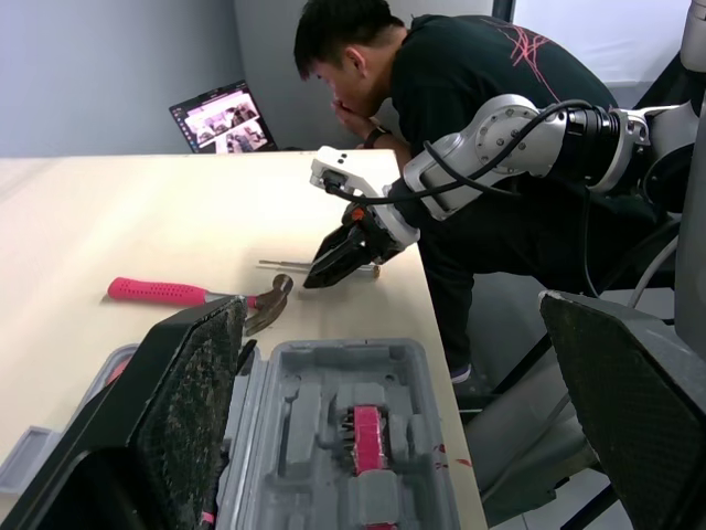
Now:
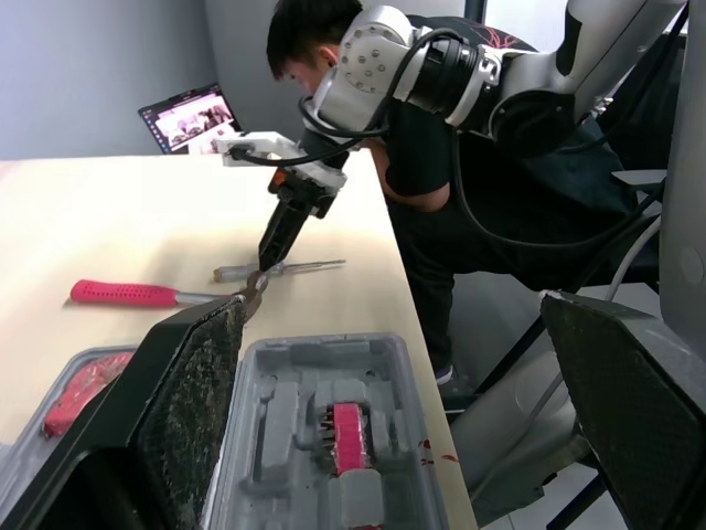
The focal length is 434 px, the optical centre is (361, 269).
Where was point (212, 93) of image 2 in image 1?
[239, 90]
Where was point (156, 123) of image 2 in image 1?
[185, 120]
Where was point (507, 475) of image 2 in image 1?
[521, 478]
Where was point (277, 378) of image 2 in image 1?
[301, 378]
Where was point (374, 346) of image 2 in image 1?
[394, 351]
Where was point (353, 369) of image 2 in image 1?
[373, 373]
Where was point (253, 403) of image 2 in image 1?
[278, 402]
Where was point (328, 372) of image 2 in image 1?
[349, 375]
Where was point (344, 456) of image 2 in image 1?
[363, 457]
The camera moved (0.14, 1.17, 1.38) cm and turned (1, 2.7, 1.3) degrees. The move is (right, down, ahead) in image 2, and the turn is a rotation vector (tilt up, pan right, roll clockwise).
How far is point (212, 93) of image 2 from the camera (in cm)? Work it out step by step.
In image 1: (239, 90)
Lens distortion: small
Without the rotation = (239, 90) rotated by (-1, -2.7, -1.3) degrees = (214, 99)
Shift in y = 99 - 93 = 6 px, too small to triangulate
Depth by eye: about 104.8 cm
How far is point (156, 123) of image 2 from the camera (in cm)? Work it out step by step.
In image 1: (185, 120)
Lens distortion: small
Without the rotation = (185, 120) rotated by (-1, -2.7, -1.3) degrees = (158, 130)
Shift in y = 130 - 123 = 7 px, too small to triangulate
Depth by eye: about 92.1 cm
